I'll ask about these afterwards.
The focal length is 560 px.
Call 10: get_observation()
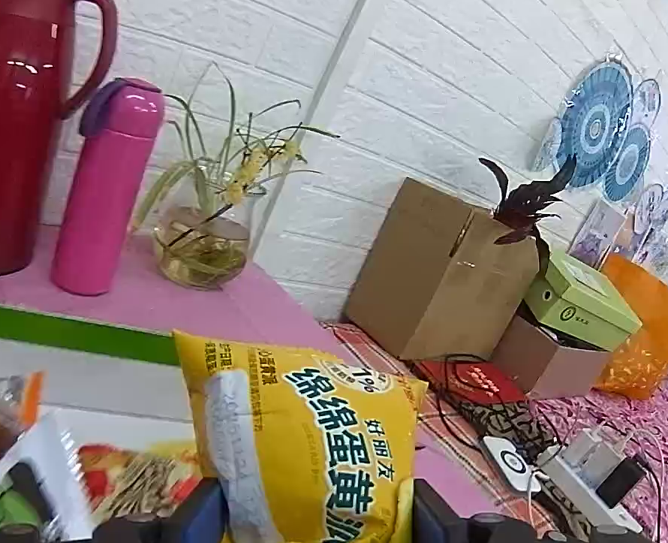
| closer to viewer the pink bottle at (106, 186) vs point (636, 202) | pink bottle at (106, 186) |
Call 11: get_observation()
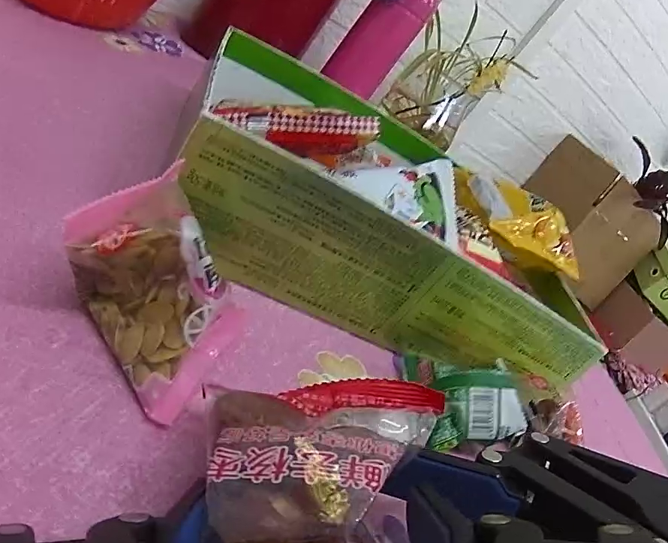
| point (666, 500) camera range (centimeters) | 14.9 |
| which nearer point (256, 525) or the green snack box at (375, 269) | point (256, 525) |
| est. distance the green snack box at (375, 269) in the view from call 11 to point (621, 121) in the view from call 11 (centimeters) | 91.2 |
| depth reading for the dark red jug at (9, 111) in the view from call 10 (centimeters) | 40.3 |
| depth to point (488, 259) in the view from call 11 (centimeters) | 33.8 |
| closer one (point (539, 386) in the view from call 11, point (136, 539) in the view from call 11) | point (136, 539) in the view from call 11 |
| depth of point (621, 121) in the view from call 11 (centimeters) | 94.6 |
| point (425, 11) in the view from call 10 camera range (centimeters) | 72.9 |
